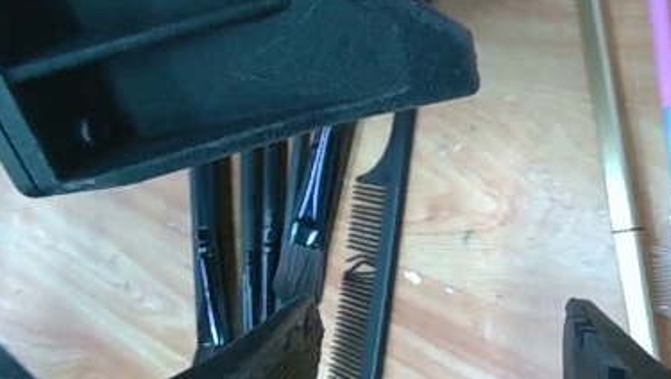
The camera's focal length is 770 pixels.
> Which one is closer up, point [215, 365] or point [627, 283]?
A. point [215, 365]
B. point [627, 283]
A
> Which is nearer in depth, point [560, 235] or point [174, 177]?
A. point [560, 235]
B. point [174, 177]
A
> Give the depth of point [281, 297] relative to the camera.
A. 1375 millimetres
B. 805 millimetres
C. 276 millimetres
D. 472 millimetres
C
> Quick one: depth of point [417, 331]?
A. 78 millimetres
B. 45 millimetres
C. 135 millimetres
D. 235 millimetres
D
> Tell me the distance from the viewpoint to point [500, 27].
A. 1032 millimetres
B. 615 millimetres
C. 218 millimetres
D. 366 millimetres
C
